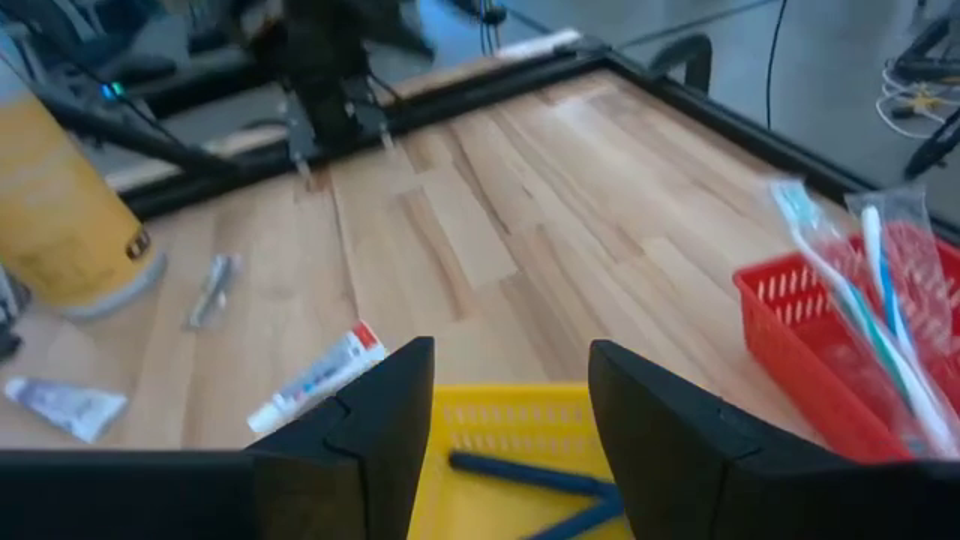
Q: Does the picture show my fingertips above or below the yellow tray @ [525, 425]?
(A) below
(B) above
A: (B) above
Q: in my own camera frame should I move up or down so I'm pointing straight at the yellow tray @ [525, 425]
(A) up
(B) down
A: (B) down
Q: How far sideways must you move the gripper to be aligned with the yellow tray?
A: right 1.6 cm
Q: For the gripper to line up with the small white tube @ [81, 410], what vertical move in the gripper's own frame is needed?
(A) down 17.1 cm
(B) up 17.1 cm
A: (A) down 17.1 cm
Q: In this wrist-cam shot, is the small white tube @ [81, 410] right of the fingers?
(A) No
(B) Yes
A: (A) No
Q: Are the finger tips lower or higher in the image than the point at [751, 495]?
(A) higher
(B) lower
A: (A) higher
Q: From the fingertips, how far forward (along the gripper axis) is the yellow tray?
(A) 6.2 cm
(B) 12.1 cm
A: (B) 12.1 cm
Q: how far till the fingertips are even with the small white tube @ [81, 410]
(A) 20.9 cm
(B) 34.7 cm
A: (A) 20.9 cm
